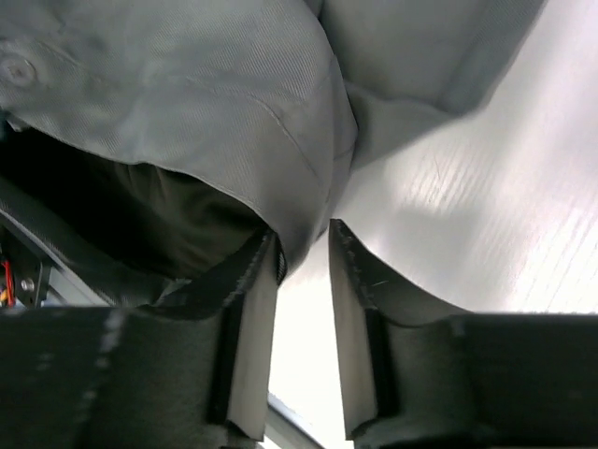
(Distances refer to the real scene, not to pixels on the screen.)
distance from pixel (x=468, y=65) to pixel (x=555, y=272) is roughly 117mm
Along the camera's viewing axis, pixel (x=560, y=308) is 177mm out.
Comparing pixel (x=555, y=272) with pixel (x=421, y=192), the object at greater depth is pixel (x=421, y=192).
